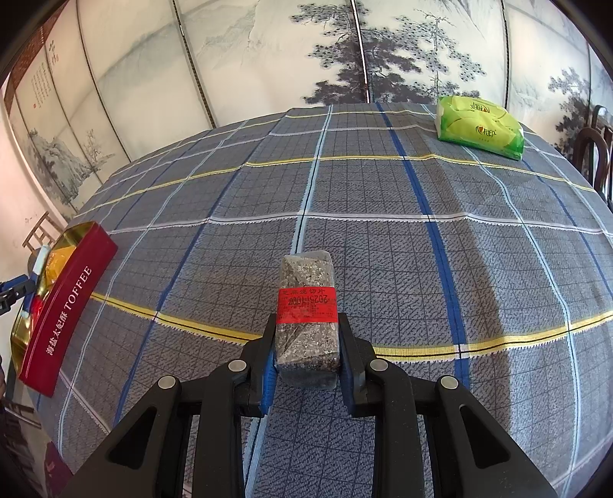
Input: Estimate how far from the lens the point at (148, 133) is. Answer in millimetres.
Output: Looks like 675 mm.
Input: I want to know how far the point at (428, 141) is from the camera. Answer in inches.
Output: The point at (428, 141) sits about 10.4 in away.
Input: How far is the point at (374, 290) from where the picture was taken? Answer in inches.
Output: Maybe 5.6 in.
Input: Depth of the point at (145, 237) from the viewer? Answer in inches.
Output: Roughly 9.4 in from the viewpoint.
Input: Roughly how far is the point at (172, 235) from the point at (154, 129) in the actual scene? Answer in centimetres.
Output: I get 77.5 cm.
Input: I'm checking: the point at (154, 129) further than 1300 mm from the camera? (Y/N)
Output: N
